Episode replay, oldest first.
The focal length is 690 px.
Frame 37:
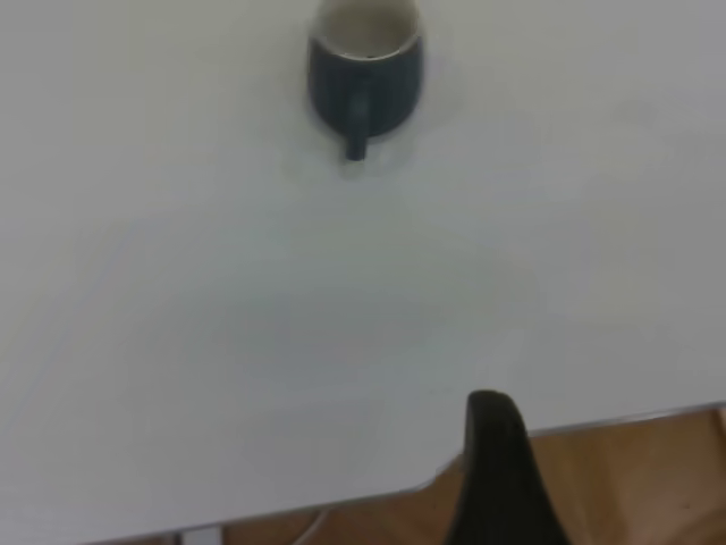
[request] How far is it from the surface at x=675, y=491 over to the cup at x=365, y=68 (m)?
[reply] 1.200
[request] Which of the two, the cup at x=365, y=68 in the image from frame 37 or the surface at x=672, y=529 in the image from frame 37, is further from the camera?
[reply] surface at x=672, y=529 in the image from frame 37
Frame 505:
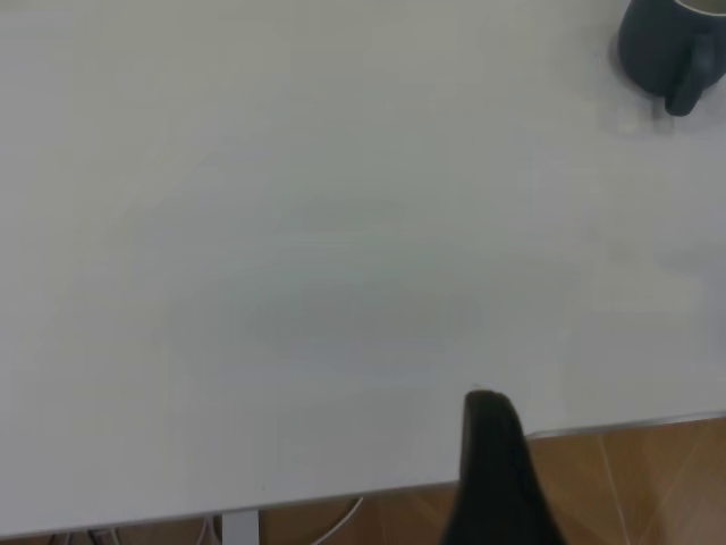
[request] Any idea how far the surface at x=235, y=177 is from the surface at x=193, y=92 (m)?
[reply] 0.093
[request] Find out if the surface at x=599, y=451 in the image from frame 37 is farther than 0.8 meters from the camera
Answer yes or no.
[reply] Yes.
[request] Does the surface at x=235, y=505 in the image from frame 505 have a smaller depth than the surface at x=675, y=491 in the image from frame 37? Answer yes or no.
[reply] Yes.
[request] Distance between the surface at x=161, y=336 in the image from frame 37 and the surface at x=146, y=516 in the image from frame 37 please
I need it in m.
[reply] 0.121
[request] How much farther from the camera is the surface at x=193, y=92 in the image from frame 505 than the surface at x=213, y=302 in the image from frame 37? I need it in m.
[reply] 0.077
